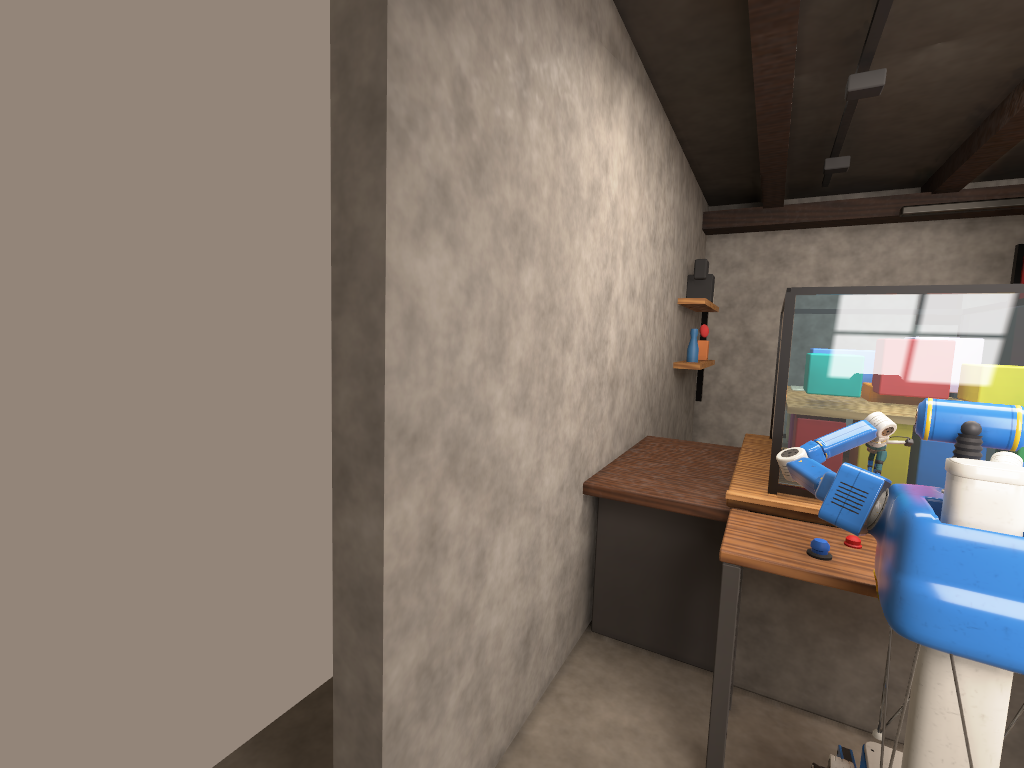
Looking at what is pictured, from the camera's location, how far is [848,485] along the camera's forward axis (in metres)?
1.314

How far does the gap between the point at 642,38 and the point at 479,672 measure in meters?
2.919

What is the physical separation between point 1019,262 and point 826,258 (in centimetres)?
141.4

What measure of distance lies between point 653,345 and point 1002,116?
242.0cm

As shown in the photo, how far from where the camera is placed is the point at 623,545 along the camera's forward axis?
7.821 ft

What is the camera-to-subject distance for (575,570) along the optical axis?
2.306 meters

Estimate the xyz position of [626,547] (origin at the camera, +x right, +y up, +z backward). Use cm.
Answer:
(57.1, -81.6, -237.7)

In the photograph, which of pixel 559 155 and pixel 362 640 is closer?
pixel 362 640

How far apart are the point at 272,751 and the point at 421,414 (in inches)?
59.92

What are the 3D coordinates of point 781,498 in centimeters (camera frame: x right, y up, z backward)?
(112.0, -47.6, -198.0)

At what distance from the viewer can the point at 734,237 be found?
5.276 meters

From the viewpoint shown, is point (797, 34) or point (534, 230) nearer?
point (534, 230)

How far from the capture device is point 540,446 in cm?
183.0

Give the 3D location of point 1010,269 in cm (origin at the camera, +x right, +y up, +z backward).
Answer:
(444.1, 102.0, -424.4)

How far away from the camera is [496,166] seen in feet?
4.585

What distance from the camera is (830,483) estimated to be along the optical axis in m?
1.417

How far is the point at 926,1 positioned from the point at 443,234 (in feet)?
8.302

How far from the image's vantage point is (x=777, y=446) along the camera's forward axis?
2.010 meters

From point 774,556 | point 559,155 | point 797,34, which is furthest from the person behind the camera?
point 797,34

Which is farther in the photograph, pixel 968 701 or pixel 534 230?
pixel 534 230

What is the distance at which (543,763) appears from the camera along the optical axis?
5.655ft

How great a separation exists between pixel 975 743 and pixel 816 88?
319.0 centimetres

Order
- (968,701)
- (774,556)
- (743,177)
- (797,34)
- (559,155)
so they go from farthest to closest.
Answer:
(743,177) → (797,34) → (559,155) → (774,556) → (968,701)
